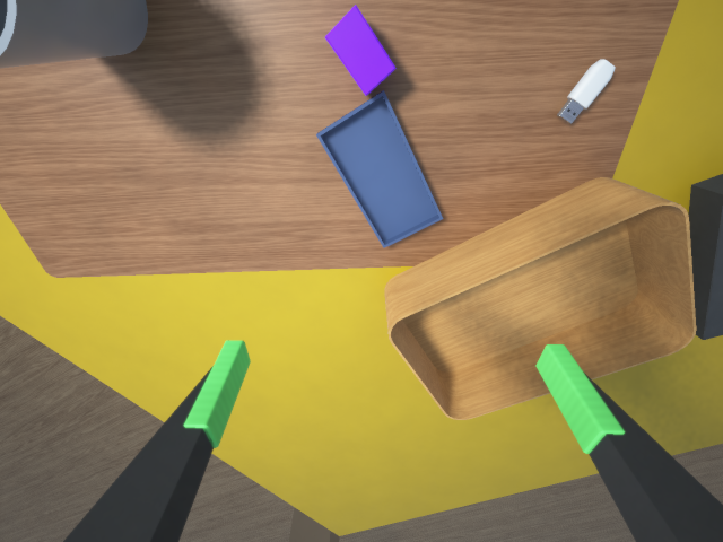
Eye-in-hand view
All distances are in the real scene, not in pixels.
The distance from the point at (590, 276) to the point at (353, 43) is 30 cm.
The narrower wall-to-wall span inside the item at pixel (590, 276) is 16 cm.
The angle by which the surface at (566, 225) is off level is 90°.
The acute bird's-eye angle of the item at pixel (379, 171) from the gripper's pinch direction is 60°.
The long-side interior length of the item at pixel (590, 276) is 22 cm.
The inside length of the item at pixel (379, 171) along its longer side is 11 cm.
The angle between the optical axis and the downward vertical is 31°.
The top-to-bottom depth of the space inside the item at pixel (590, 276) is 6 cm.
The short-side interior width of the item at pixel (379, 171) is 5 cm.
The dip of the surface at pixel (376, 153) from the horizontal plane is 0°.
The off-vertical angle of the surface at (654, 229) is 0°.
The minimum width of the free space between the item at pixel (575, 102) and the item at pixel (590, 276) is 6 cm.
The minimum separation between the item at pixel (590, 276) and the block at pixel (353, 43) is 15 cm.
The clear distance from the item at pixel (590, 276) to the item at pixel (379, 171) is 4 cm.
